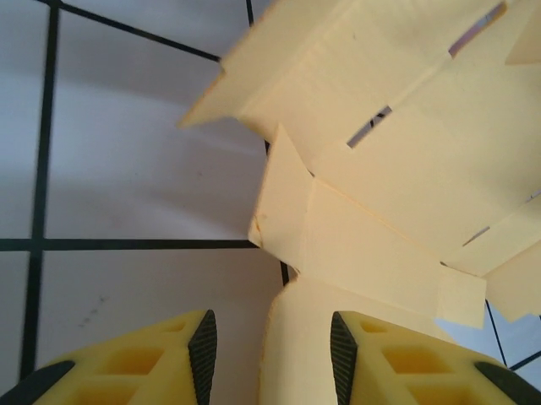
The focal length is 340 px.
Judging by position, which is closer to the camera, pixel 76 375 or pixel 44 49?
pixel 76 375

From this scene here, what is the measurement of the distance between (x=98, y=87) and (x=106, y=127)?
18 mm

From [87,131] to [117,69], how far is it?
3.4cm

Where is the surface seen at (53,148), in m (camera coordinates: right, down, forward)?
(-0.077, -0.020, 0.119)

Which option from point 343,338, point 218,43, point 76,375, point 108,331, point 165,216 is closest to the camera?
point 76,375

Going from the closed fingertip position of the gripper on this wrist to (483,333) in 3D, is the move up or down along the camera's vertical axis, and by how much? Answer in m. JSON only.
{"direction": "down", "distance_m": 0.063}

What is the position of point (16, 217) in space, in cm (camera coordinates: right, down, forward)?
(-8.1, 0.4, 10.7)

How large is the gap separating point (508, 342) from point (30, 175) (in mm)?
335

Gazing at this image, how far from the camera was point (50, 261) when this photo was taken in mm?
108

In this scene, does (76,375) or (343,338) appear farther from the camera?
(343,338)

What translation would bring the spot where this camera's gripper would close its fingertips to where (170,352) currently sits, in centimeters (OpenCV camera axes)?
(-2.2, -0.4, -2.6)

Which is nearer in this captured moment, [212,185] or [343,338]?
[343,338]

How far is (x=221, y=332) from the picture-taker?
5.29 inches

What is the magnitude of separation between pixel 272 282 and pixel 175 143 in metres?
0.077

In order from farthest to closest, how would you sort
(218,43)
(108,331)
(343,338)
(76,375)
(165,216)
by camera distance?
(218,43)
(165,216)
(108,331)
(343,338)
(76,375)

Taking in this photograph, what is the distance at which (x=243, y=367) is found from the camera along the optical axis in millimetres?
135

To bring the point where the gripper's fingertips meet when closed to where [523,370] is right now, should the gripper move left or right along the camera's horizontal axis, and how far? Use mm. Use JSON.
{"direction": "right", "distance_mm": 202}

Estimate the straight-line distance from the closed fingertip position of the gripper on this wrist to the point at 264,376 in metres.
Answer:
0.056

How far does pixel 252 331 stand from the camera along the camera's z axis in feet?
0.466

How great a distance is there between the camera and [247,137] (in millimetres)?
173

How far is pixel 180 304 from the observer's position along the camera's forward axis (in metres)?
0.128

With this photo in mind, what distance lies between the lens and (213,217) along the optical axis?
14.8 centimetres

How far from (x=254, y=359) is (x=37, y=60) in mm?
145

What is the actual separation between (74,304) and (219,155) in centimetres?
8.6

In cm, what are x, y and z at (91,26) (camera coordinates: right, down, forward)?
(-7.6, -7.6, 14.2)

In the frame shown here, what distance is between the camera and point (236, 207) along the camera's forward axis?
6.16 inches

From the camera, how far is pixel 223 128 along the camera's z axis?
6.54 inches
